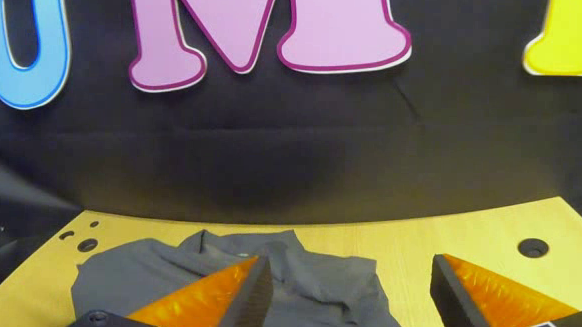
> Give the depth of the surface at (x=445, y=171) relative to the camera.
1) 10 cm 2) 99 cm 3) 46 cm 4) 21 cm
3) 46 cm
> I'd like the distance from the camera to the surface at (x=347, y=299).
1) 25 cm 2) 38 cm
2) 38 cm
> the depth at the surface at (x=309, y=77)?
1) 61 cm 2) 37 cm
2) 37 cm
